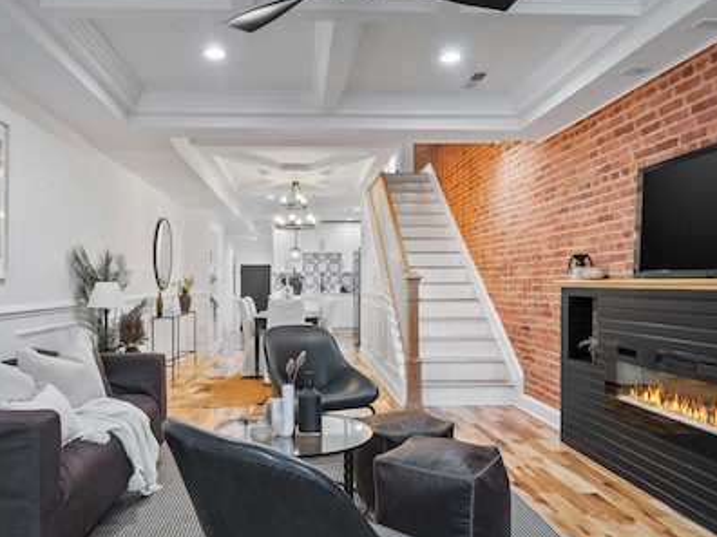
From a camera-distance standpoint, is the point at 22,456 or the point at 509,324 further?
the point at 509,324

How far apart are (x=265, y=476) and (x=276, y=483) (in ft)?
0.09

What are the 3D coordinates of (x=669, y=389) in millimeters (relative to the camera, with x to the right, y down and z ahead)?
(1715, 678, 3263)

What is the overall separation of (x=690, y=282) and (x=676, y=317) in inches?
9.2

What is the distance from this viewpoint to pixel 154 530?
266 centimetres

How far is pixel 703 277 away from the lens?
3.12 m

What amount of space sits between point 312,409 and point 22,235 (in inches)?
94.6

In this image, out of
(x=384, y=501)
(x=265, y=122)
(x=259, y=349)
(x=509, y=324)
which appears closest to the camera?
(x=384, y=501)

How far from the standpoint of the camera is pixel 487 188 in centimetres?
656

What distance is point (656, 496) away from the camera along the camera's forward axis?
10.5 feet

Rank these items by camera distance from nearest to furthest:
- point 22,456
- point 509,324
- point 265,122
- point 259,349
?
point 22,456, point 265,122, point 509,324, point 259,349

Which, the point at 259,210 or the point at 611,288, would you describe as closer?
the point at 611,288

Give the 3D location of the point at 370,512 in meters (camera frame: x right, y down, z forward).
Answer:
(0.06, 1.26, 2.91)

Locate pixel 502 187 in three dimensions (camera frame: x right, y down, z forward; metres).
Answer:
(1.48, -0.84, 6.16)

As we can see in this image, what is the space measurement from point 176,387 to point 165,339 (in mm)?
1276

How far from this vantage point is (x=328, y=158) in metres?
7.76

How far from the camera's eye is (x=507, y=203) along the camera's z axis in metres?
6.00

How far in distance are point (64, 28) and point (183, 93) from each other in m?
1.37

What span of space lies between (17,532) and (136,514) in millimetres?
1112

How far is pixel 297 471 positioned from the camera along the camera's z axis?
3.86ft

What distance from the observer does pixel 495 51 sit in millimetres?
3814

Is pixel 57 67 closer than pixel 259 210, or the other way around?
pixel 57 67

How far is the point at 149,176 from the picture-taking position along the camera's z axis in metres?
6.40
